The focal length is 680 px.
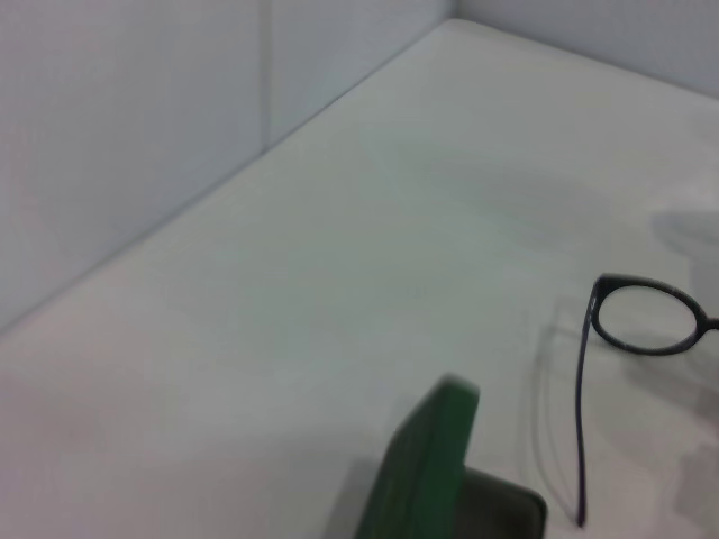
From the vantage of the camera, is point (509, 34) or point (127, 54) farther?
point (509, 34)

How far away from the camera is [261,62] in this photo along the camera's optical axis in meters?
0.470

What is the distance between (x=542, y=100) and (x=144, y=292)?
1.363 feet

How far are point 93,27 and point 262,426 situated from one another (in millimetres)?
212

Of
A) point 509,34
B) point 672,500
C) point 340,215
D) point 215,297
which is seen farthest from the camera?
point 509,34

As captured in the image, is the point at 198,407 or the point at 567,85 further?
the point at 567,85

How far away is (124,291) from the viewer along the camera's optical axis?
40.9 cm

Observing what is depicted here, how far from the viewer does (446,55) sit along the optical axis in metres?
0.683

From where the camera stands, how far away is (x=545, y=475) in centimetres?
35.2

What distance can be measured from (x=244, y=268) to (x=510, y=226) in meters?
0.198

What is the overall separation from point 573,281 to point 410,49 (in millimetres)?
327

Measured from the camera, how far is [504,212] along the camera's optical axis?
511 millimetres

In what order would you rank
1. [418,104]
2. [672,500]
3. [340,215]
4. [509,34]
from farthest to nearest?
[509,34] → [418,104] → [340,215] → [672,500]

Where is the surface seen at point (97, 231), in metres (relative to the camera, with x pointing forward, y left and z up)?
(0.392, 0.145, 0.023)

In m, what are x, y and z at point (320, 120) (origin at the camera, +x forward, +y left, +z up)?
(0.568, 0.026, 0.126)

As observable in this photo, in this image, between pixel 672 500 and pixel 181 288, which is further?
pixel 181 288

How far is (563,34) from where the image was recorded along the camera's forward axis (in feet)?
2.365

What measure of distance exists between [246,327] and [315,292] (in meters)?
0.051

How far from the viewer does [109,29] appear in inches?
13.30

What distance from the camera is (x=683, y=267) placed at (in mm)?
487

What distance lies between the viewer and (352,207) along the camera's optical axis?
493 mm

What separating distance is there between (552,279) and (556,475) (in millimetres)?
152

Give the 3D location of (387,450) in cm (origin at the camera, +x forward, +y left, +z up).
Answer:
(35.0, -1.8, -9.1)
